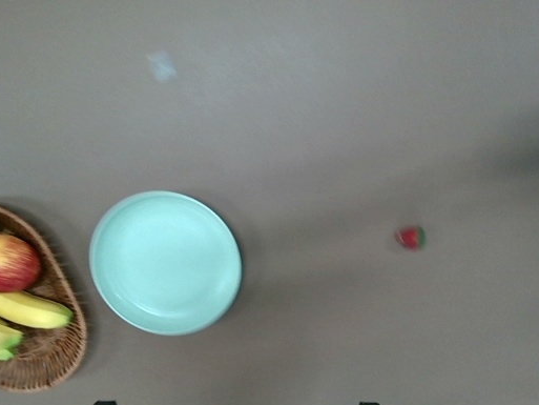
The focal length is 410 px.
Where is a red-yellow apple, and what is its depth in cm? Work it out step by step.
Pixel: (3, 265)
Opposite edges: (4, 234), (4, 291)
Apparent span = 291 - 234 = 57 px
True span ≈ 7.2 cm
Depth = focal length * true span / apparent span = 410 * 7.2 / 57 = 51.8 cm
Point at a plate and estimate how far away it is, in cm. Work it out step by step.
Pixel: (164, 257)
Opposite edges: (111, 208), (219, 317)
Apparent span = sqrt((219 - 111)^2 + (317 - 208)^2) = 153 px
True span ≈ 20.4 cm
Depth = focal length * true span / apparent span = 410 * 20.4 / 153 = 54.7 cm
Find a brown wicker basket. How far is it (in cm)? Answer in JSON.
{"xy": [47, 357], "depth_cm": 59.5}
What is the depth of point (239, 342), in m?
0.602
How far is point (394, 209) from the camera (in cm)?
54.9
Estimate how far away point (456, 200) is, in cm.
54.6
